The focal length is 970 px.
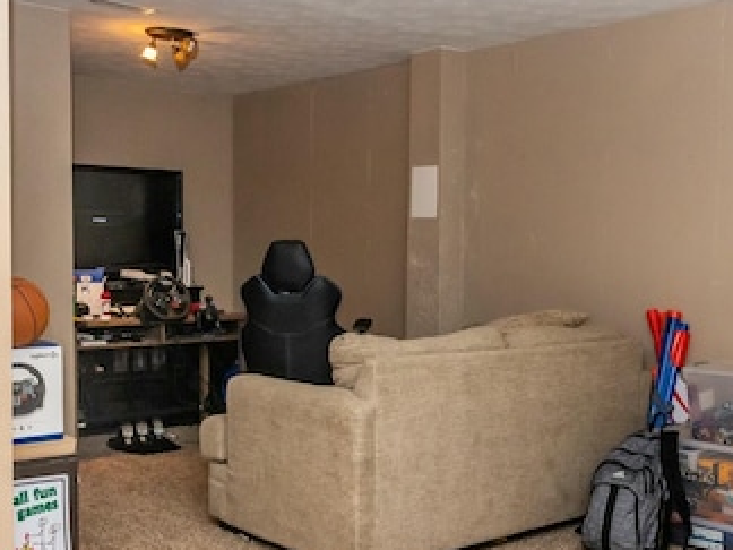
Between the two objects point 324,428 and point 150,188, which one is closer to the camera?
point 324,428

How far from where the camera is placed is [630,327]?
4.83 metres

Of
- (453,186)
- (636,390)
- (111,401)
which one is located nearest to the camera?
(636,390)

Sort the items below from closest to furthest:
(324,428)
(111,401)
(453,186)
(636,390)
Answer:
(324,428) → (636,390) → (453,186) → (111,401)

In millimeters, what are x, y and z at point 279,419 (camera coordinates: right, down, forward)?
(-339, 570, 3804)

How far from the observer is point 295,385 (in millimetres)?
3812

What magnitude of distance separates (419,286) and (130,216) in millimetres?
2494

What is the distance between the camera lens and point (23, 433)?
3.45m

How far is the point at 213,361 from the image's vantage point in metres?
7.16

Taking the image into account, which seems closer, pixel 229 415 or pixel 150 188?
pixel 229 415

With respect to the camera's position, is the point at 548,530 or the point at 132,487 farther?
the point at 132,487

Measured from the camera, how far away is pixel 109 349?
6.37 metres

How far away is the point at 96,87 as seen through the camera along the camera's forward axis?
7.01 m

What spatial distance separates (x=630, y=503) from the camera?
3.80 metres

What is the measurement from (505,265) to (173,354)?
2.77 m

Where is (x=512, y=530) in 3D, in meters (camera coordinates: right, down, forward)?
(0.61, 1.07, 3.98)

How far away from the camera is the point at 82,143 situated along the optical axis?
6.96 m

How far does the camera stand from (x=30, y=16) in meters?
4.99

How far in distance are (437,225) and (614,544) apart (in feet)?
7.96

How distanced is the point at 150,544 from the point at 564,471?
1.79 metres

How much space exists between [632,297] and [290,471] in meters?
2.06

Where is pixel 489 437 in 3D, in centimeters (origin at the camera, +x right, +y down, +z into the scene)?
(50, 66, 384)

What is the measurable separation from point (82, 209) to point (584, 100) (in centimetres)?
370
